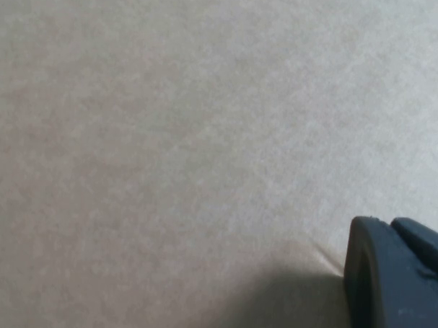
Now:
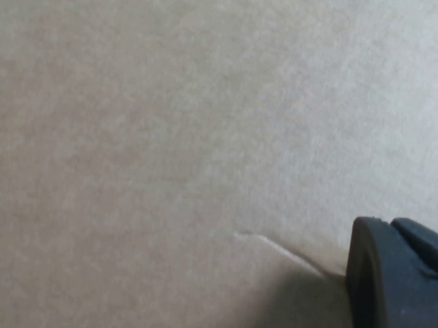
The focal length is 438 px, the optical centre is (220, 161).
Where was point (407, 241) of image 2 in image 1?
on the gripper
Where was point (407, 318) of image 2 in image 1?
on the gripper
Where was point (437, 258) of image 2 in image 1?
on the gripper
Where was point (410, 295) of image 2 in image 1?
on the gripper
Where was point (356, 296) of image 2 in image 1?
on the gripper
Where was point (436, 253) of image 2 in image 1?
on the gripper
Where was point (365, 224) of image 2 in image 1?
on the gripper
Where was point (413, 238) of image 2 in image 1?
on the gripper
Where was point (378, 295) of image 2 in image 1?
on the gripper
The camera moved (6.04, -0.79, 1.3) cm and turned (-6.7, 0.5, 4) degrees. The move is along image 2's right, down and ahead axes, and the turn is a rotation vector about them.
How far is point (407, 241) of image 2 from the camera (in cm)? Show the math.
Match in image 1: it moves with the camera, so can't triangulate
Depth ≈ 10.4 cm
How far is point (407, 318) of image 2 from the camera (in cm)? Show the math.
Match in image 1: it moves with the camera, so can't triangulate
Depth ≈ 7.3 cm
